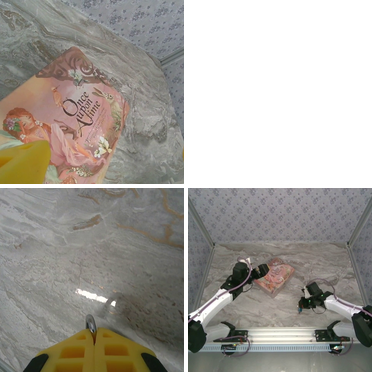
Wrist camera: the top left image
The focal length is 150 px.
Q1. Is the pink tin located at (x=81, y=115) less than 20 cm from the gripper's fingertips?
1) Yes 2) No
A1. 1) Yes

